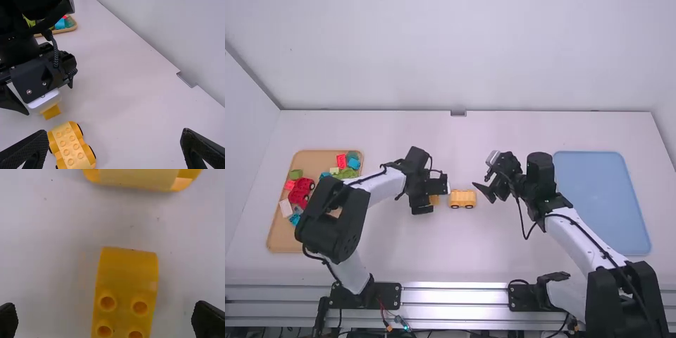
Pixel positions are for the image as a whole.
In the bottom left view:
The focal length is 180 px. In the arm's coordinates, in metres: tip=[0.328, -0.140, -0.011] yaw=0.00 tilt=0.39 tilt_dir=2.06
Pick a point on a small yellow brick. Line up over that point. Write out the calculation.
Small yellow brick: pixel (124, 286)
Going straight down, the gripper lands at: (105, 312)
Offset right in the image ≈ 0.010 m
Offset up in the image ≈ 0.014 m
Image right, in the arm's axes = (cos(yaw), sin(yaw)) = (cos(0.00), sin(0.00)) = (1.000, 0.000)
Image up, in the arm's axes = (-sin(yaw), cos(yaw)) = (0.000, 1.000)
Move = offset right × image right + offset up × image up = 0.010 × (1.000, 0.000) + 0.014 × (0.000, 1.000) = (0.010, 0.014) m
Target = tip + move = (0.328, -0.140) + (0.010, 0.014) = (0.338, -0.126) m
Distance to move = √(0.010² + 0.014²) = 0.017 m
Lined up before the move (within 0.02 m)? 0.017 < 0.02, so yes
